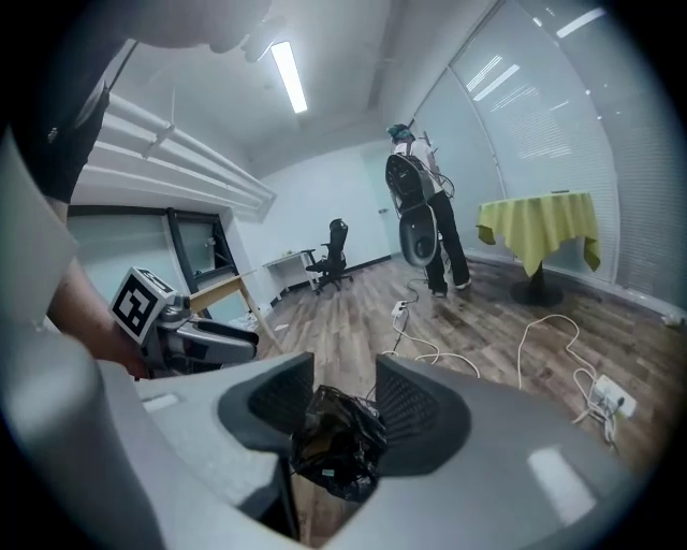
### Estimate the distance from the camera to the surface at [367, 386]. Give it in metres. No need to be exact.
Looks like 0.8 meters.

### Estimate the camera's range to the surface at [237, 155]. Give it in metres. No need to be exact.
Roughly 2.5 meters from the viewpoint.

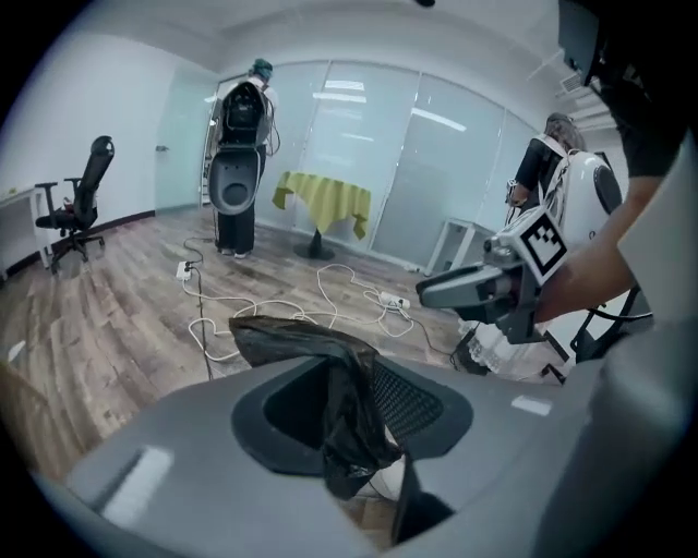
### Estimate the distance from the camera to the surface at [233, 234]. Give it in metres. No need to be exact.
Looks like 1.2 meters.

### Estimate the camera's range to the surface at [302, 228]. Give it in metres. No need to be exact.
Roughly 2.1 meters from the viewpoint.

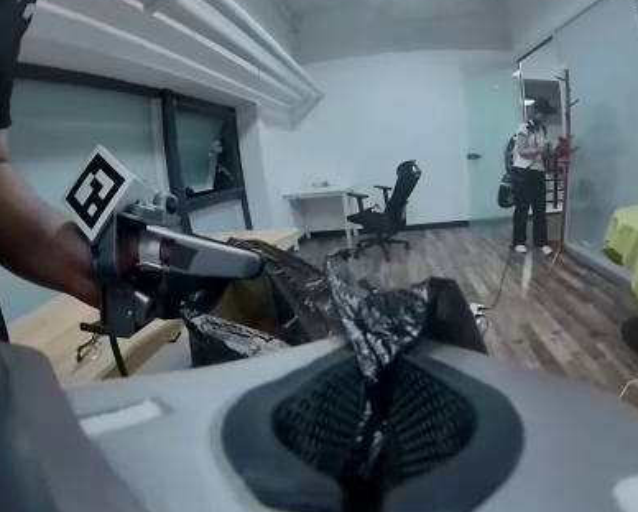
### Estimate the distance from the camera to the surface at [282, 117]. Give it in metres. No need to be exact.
Looks like 3.0 meters.

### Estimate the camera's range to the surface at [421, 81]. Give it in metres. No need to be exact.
Roughly 2.6 meters from the viewpoint.

